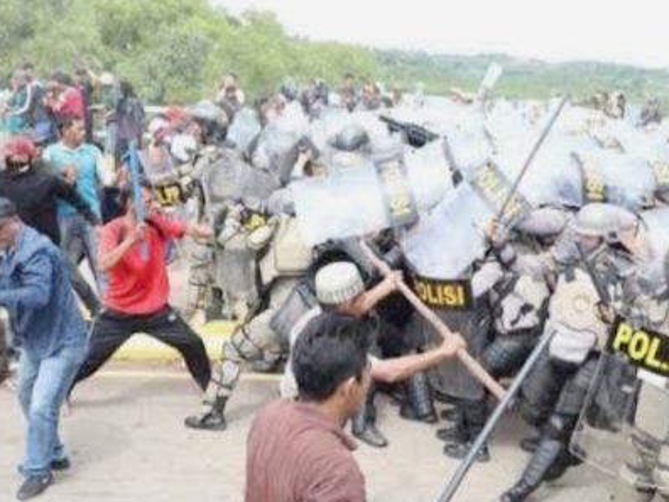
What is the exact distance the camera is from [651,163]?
8168 mm

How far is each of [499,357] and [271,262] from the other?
168 cm

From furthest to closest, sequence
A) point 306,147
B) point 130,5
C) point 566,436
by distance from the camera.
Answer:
point 130,5 → point 306,147 → point 566,436

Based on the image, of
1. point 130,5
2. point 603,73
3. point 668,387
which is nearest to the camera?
point 668,387

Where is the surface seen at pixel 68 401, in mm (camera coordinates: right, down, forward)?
(-1781, 1016, 7136)

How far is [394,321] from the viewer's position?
22.1 feet

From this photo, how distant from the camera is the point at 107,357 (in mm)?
6507

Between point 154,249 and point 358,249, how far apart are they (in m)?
1.22

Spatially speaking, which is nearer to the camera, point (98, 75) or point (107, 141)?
point (107, 141)

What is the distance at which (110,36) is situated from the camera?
109 ft

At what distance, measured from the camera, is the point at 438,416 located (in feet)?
22.6

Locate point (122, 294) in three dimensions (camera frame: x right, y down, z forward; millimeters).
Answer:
(-1246, 263, 6271)

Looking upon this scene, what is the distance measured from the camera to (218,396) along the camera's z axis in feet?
21.7

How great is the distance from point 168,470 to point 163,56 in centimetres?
2598

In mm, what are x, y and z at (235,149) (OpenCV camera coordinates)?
(-843, -871, 9121)

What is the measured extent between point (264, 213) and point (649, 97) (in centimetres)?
1490

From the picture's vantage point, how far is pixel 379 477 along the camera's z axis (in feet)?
19.6

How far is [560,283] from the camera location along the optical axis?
560 centimetres

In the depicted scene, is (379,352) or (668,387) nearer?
(668,387)

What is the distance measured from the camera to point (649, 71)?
18631mm

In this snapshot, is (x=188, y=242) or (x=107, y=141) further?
(x=107, y=141)

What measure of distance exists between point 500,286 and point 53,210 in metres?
3.40

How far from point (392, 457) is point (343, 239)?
1362 millimetres
